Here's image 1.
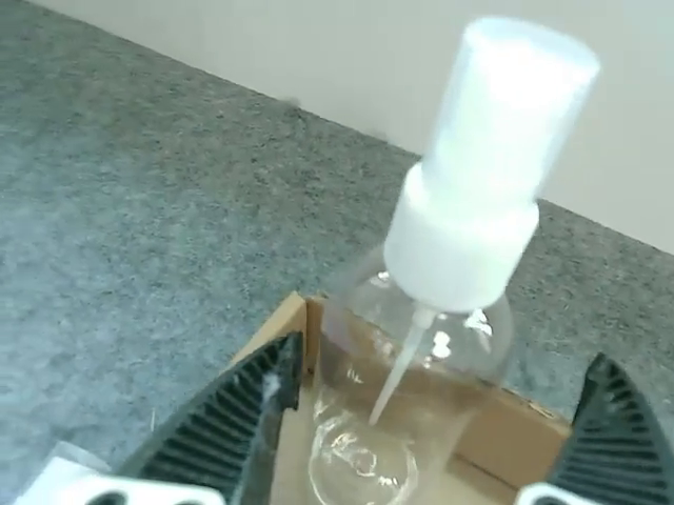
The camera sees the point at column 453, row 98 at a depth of 6 cm.
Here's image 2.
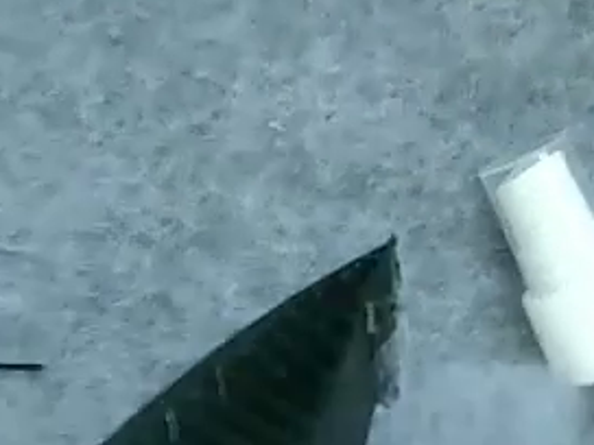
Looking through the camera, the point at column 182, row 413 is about 11 cm away.
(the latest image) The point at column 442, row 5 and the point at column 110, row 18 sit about 6 cm from each other.
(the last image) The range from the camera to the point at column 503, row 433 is 19 cm.
